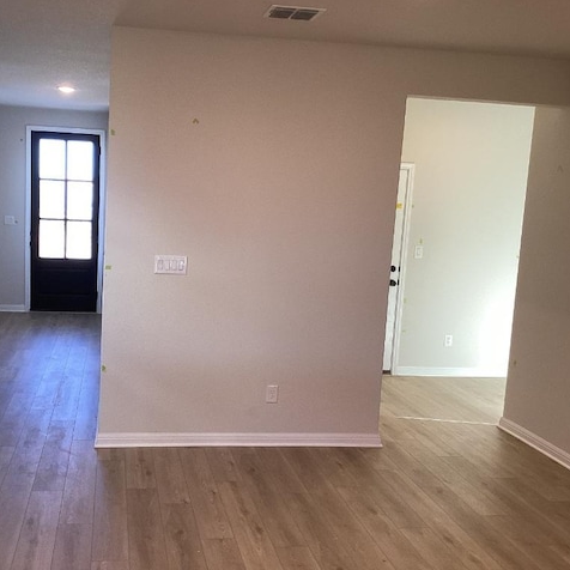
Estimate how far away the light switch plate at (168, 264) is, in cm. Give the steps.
Edges: (153, 264), (187, 265)
Physical size ≈ 19.6 cm
Size in pixels = √((187 − 153)² + (265 − 264)²) = 34 px
Focal length ≈ 630 px
Depth = focal length × physical size / size in pixels = 630 × 19.6 / 34 = 363.2 cm
